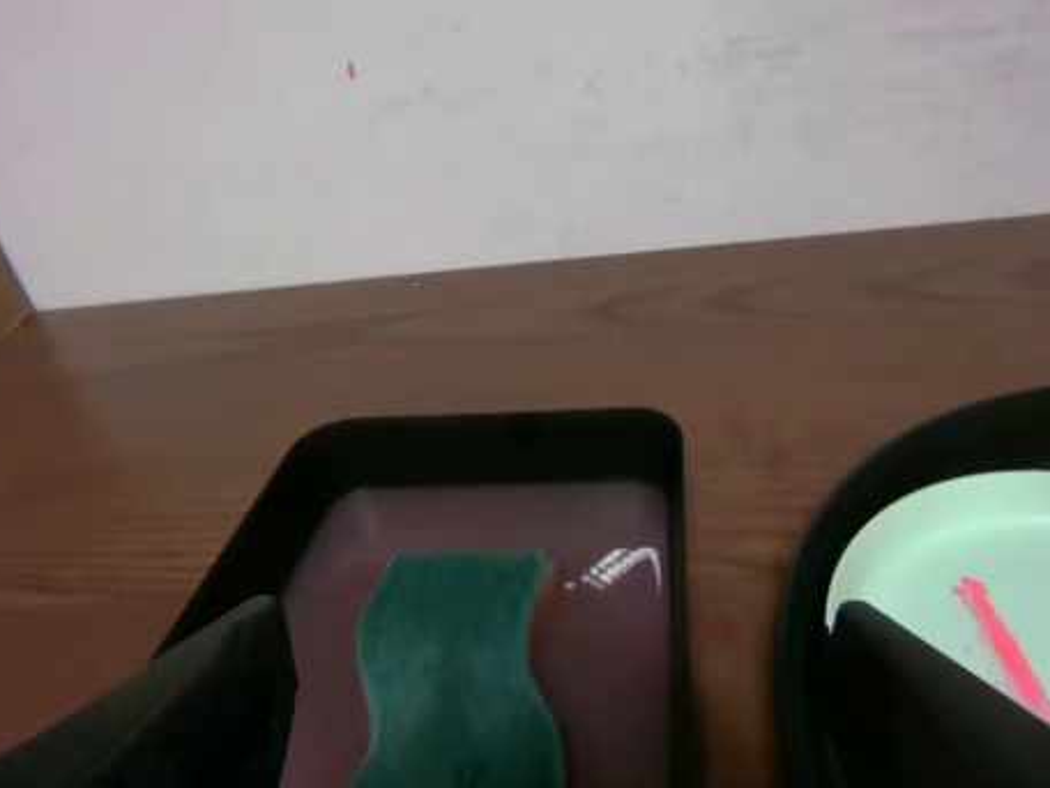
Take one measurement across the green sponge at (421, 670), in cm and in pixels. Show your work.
Physical size: about 6.1 cm
Edges: (360, 670), (528, 670)
Size in pixels = 528 - 360 = 168 px
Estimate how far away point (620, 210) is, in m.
0.593
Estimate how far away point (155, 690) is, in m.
0.068
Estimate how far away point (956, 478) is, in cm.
30.9
